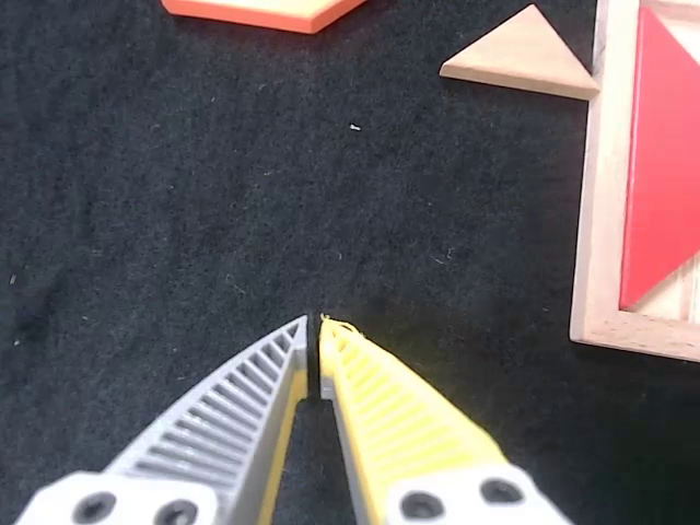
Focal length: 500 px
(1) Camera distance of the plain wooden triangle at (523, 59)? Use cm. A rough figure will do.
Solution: Its depth is about 16 centimetres.
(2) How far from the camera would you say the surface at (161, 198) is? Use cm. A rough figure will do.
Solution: I'd estimate 16 centimetres.
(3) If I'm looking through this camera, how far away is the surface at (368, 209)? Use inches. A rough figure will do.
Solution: 6 inches or so.
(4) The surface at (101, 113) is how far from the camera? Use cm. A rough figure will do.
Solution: It's roughly 16 centimetres from the lens.
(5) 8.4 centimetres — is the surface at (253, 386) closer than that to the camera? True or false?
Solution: False.
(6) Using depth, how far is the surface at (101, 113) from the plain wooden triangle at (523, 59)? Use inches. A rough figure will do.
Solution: Straight line: 5 inches.
